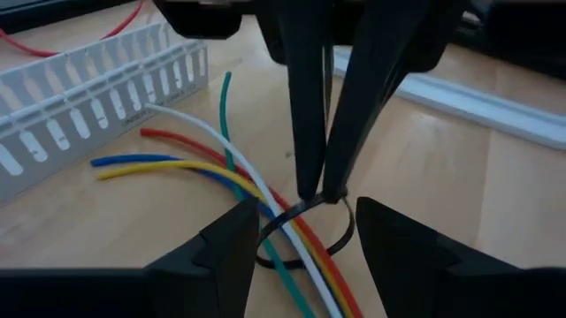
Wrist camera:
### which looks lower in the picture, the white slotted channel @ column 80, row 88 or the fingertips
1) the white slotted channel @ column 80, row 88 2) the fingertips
2

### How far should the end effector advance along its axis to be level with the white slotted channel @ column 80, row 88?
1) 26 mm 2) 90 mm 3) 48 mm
2

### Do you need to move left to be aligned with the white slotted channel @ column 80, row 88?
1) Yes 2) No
1

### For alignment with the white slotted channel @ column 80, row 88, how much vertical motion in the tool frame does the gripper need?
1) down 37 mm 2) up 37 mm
2

